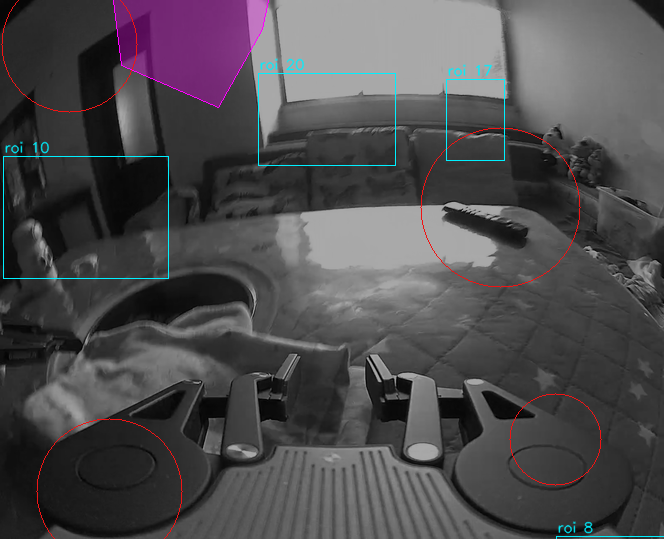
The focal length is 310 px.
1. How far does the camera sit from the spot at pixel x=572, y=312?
roughly 25.7 centimeters
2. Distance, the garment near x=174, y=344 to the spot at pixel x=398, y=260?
roughly 28.4 centimeters
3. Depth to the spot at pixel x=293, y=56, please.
roughly 211.4 centimeters
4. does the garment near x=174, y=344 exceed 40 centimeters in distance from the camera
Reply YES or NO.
NO
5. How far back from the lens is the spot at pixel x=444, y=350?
roughly 24.4 centimeters
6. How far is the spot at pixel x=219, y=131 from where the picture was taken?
roughly 182.4 centimeters
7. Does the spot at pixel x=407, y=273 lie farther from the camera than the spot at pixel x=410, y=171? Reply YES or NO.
NO
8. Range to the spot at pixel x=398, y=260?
roughly 39.5 centimeters
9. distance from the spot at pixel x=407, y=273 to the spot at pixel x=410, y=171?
roughly 149.1 centimeters
